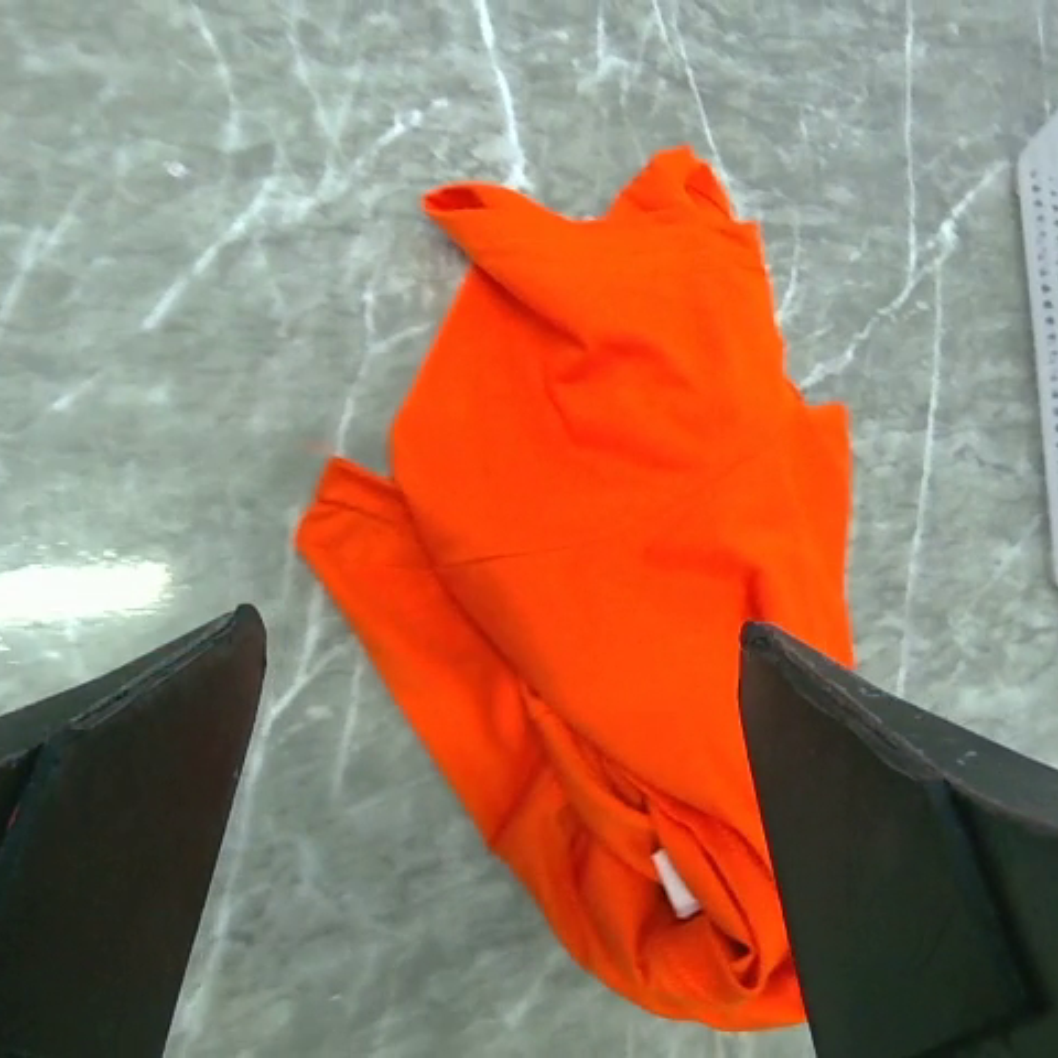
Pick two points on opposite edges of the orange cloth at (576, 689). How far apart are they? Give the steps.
Physical size ≈ 29.1 cm
Opposite edges: (571, 220), (579, 960)
Size in pixels = √((579 − 571)² + (960 − 220)²) = 740 px
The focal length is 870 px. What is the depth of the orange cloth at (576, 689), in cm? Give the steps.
Distance from the camera = focal length × physical size / size in pixels = 870 × 29.1 / 740 = 34.2 cm
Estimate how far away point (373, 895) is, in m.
0.313
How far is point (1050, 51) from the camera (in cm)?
55.8
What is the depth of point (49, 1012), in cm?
8.6
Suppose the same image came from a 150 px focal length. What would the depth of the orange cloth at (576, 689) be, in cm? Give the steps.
Distance from the camera = focal length × physical size / size in pixels = 150 × 29.1 / 740 = 5.9 cm
